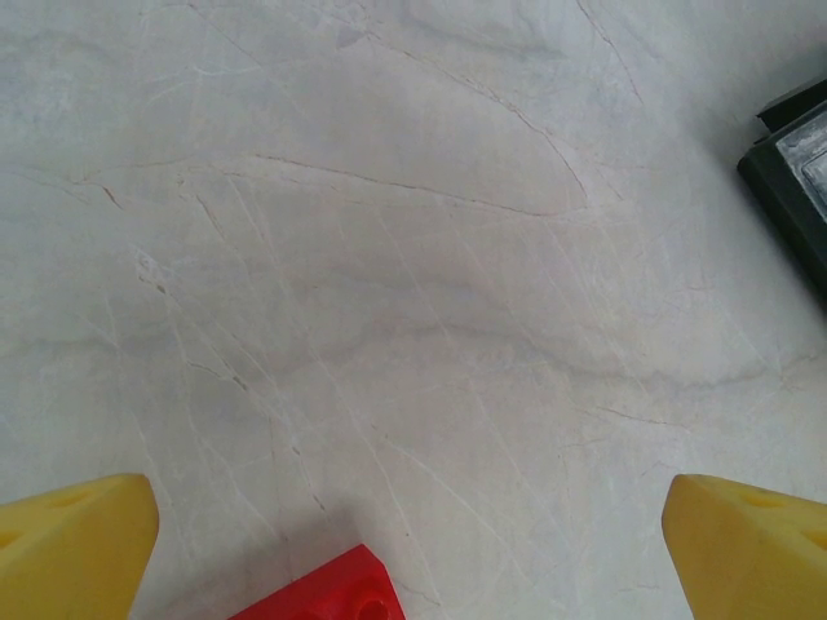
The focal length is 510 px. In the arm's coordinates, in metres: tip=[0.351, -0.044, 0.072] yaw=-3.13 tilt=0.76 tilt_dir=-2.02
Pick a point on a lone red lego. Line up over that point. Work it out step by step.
Lone red lego: pixel (328, 592)
Spot straight below the gripper: (334, 475)
Offset right in the image ~ -0.005 m
Offset up in the image ~ -0.025 m
Image right, in the arm's axes = (cos(yaw), sin(yaw)) = (cos(-3.13), sin(-3.13)) = (-1.000, -0.012)
Image up, in the arm's axes = (-sin(yaw), cos(yaw)) = (0.012, -1.000)
Move = offset right * image right + offset up * image up = -0.005 * (-1.000, -0.012) + (-0.025) * (0.012, -1.000) = (0.005, 0.025) m
New position = tip + move = (0.351, -0.044) + (0.005, 0.025) = (0.356, -0.019) m
Length of the move = sqrt(0.005**2 + 0.025**2) = 0.025 m
Lined up before moving (within 0.02 m)? 0.025 >= 0.02, so no
